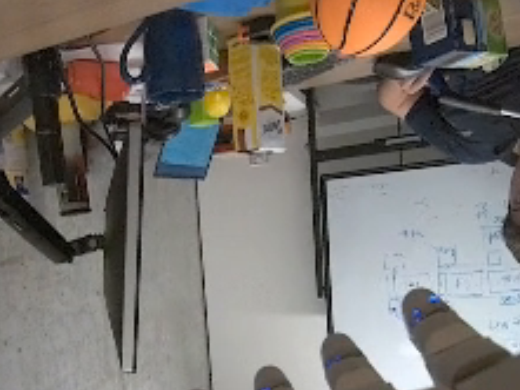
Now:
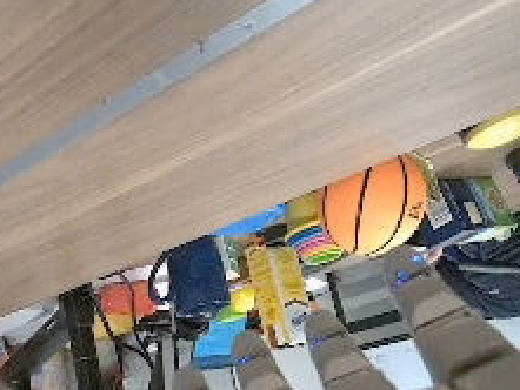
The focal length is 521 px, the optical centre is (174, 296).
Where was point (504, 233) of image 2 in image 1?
[492, 63]
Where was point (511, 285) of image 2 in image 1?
[485, 127]
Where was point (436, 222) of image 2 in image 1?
[430, 36]
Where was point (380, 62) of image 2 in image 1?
out of view
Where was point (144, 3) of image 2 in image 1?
out of view
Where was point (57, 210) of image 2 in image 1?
out of view
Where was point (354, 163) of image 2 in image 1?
out of view
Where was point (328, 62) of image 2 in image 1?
out of view
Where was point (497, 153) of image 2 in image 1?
out of view
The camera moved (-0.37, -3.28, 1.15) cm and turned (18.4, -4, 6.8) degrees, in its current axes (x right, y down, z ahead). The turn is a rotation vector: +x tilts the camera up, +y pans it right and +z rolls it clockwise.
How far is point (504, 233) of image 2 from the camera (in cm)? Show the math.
Same point in image 1: (492, 63)
Lens distortion: small, but non-square pixels can throw off triangulation
Depth ≈ 80.8 cm
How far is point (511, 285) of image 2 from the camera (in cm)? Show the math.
Same point in image 1: (485, 127)
Lens distortion: small, but non-square pixels can throw off triangulation
Depth ≈ 128.6 cm
